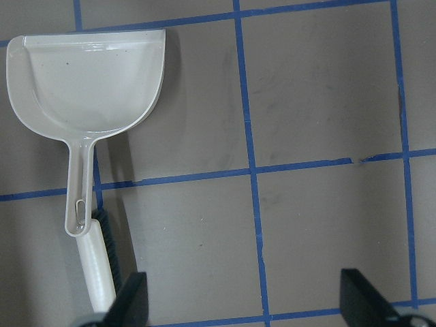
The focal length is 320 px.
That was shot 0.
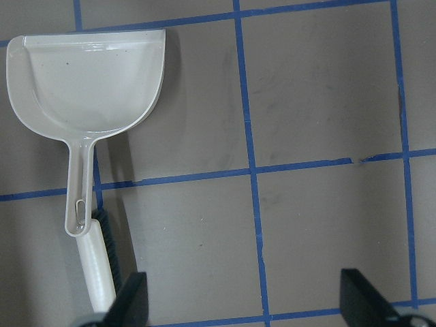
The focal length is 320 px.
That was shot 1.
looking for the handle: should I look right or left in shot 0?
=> Left
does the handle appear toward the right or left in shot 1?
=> Left
